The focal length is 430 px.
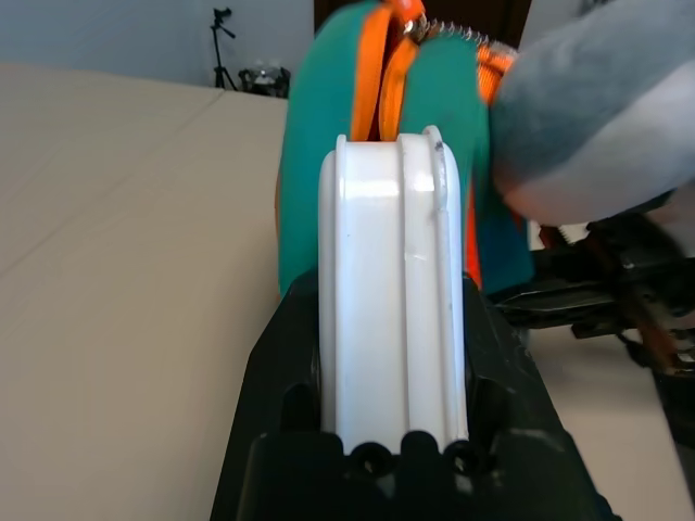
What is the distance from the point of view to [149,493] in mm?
264

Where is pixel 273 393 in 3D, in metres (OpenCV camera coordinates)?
(-0.013, 0.023, 0.076)

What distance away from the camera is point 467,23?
1.874 m

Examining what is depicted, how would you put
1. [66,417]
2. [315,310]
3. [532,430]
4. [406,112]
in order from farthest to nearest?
[66,417], [406,112], [315,310], [532,430]

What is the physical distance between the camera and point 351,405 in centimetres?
8.2

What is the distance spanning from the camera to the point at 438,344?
0.273 feet

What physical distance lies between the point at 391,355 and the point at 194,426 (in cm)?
26.3

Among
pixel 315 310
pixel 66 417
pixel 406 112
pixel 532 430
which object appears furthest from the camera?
pixel 66 417

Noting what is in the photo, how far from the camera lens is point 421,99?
0.502ft

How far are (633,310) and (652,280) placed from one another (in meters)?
0.017

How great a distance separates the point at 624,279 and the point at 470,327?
156mm

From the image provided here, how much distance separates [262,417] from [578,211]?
5.44 inches

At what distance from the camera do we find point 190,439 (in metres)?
0.292

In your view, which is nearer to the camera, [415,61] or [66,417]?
[415,61]

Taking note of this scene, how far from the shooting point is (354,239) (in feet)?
0.287

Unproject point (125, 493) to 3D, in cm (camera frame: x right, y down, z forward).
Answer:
(-13.7, 14.2, 26.3)

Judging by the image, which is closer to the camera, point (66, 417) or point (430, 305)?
point (430, 305)

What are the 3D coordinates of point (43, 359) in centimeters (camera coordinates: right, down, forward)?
(-23.5, 7.5, 32.8)

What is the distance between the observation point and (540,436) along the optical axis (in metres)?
0.067

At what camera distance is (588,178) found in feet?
0.465

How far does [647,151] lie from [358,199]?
0.317 feet

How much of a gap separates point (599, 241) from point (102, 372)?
34.6 cm

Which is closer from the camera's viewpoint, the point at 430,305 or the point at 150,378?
the point at 430,305
